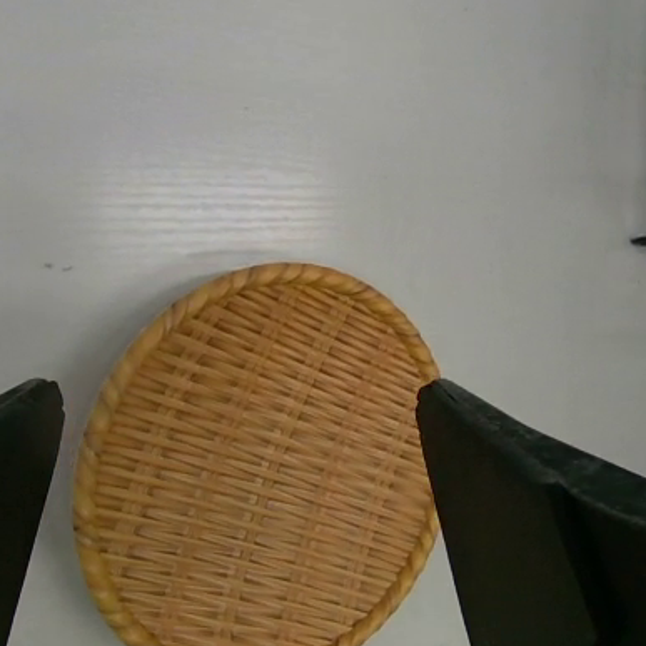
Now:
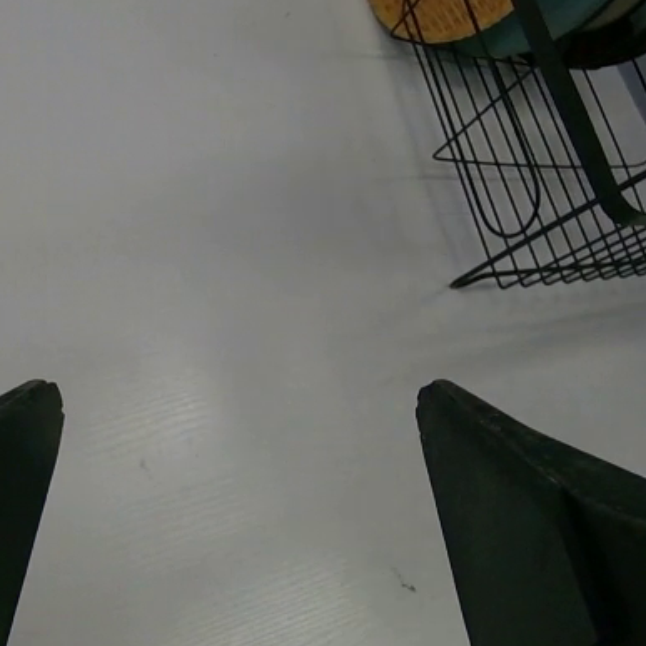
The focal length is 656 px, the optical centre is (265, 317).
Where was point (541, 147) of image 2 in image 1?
out of view
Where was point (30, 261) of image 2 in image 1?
[168, 90]
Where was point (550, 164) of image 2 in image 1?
out of view
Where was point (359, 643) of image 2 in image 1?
[416, 633]
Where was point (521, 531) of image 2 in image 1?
on the gripper
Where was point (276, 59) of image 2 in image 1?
out of view
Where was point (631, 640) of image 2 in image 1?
on the gripper
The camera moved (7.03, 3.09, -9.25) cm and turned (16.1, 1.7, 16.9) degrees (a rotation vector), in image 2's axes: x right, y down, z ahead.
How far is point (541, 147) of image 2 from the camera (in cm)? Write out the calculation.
Match in image 1: out of view, so can't triangulate
Estimated depth ≈ 62.6 cm
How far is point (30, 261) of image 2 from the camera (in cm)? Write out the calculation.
Match in image 1: (168, 90)
Lens distortion: small
With the camera's turn undone = (168, 90) rotated by (-16.1, -1.7, -16.9) degrees = (120, 318)
Parallax in x = 120 - 30 = 90 px
Pixels from centre = 120 - 265 = -145 px
Depth = (focal length × move right - pixels from centre × move ahead) / parallax = (656 × 7.03 - (-145) × (-9.25)) / 90 = (4611.68 - 1341.25) / 90 = 3270.43 / 90 = 36.3 cm
